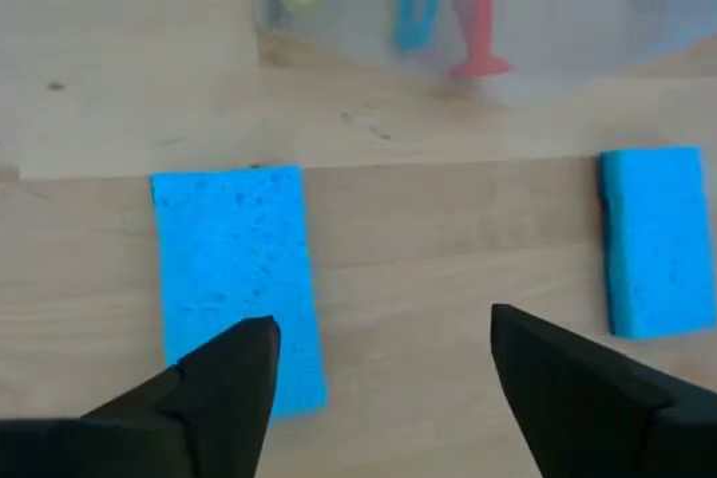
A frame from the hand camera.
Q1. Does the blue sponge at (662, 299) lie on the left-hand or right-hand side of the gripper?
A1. The answer is right.

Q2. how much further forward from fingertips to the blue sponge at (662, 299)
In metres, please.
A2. Estimated 0.116m.

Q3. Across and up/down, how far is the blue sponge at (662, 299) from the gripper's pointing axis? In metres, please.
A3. It's 0.167m right and 0.053m down.

